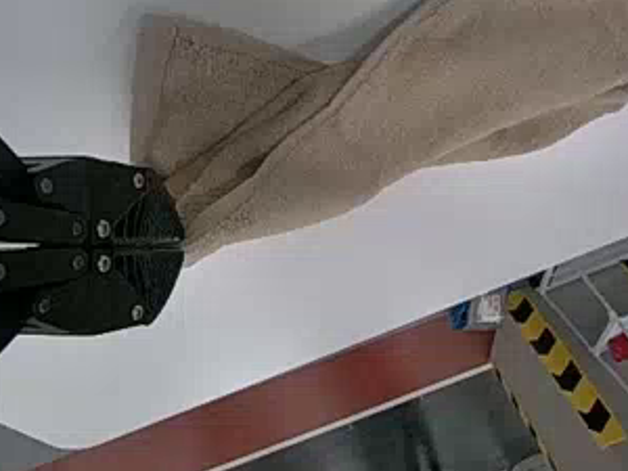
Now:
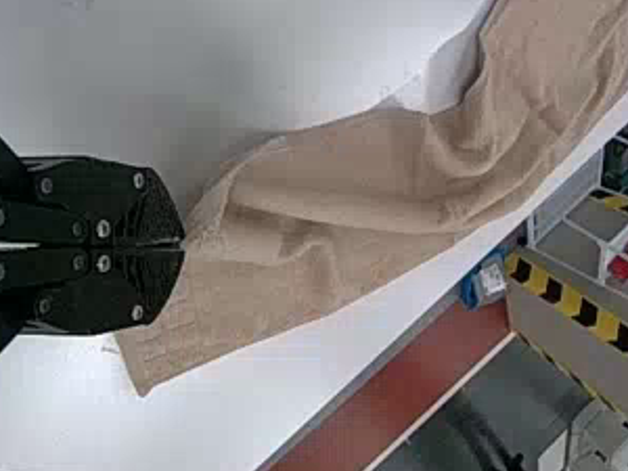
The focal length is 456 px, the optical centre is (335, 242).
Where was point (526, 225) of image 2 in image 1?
[546, 270]
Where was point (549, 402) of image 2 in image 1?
[500, 439]
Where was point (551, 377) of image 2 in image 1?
[510, 418]
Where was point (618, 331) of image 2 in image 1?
[592, 406]
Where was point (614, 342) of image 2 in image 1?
[584, 414]
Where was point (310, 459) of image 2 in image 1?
[250, 409]
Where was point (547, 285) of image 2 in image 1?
[541, 335]
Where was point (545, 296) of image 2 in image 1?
[535, 344]
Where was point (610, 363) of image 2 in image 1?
[572, 432]
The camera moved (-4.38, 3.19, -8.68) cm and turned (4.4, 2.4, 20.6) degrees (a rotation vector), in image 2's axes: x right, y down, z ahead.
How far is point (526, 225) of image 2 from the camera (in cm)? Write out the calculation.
Match in image 1: (546, 270)
Lens distortion: small
With the camera's turn undone = (546, 270) rotated by (-4.4, -2.4, -20.6) degrees = (526, 232)
Disparity in y = 232 - 225 = 7 px, too small to triangulate
Depth ≈ 240.8 cm
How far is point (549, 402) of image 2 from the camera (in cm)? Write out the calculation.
Match in image 1: (500, 439)
Lens distortion: small
With the camera's turn undone = (500, 439) rotated by (-4.4, -2.4, -20.6) degrees = (549, 408)
Disparity in y = 408 - 402 = 6 px, too small to triangulate
Depth ≈ 460.5 cm
